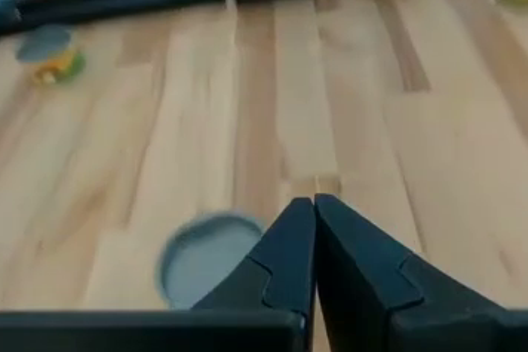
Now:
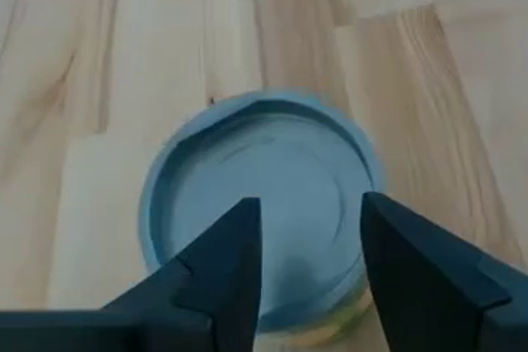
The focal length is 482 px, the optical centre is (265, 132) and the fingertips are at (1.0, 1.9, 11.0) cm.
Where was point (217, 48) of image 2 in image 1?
[207, 181]
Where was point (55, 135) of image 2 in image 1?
[93, 228]
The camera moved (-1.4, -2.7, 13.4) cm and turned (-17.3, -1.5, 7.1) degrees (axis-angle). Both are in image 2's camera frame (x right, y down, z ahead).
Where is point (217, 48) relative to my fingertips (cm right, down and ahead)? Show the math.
Same point in image 1: (207, 181)
Lens distortion: small
With the camera's turn undone = (207, 181) rotated by (17.3, 1.5, -7.1) degrees = (217, 41)
Parallax in y = 41 − 48 = -7 px, too small to triangulate
Depth by eye ≈ 22.8 cm
Right of the camera = (x − centre x) × depth / focal length = (217 − 265) × 22.8 / 482 = -2.3 cm
Down from the camera = (y − centre y) × depth / focal length = (48 − 132) × 22.8 / 482 = -4.0 cm
From the fingertips = (right, down, depth) − fingertips = (-2.3, -4.0, 22.8) − (1.0, 1.9, 11.0) = (-3.3, -5.9, 11.8) cm
Would closing now pinch that exact spot? no
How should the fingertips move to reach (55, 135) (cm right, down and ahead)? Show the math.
Same point in image 1: (93, 228)
Lens distortion: small
With the camera's turn undone = (93, 228) rotated by (17.3, 1.5, -7.1) degrees = (114, 100)
Parallax in x = 114 − 55 = 59 px
Pixels from centre = 114 − 265 = -151 px
Depth = (focal length × move right − pixels from centre × move ahead) / parallax = (482 × (-1.4) − (-151) × 13.4) / 59 = (-674.8 − (-2023.4)) / 59 = 1348.6 / 59 = 22.9 cm
Right of the camera = (x − centre x) × depth / focal length = (55 − 265) × 22.9 / 482 = -10.0 cm
Down from the camera = (y − centre y) × depth / focal length = (135 − 132) × 22.9 / 482 = 0.1 cm
From the fingertips = (right, down, depth) − fingertips = (-10.0, 0.1, 22.9) − (1.0, 1.9, 11.0) = (-11.0, -1.8, 11.9) cm
Would closing now pinch that exact spot? no
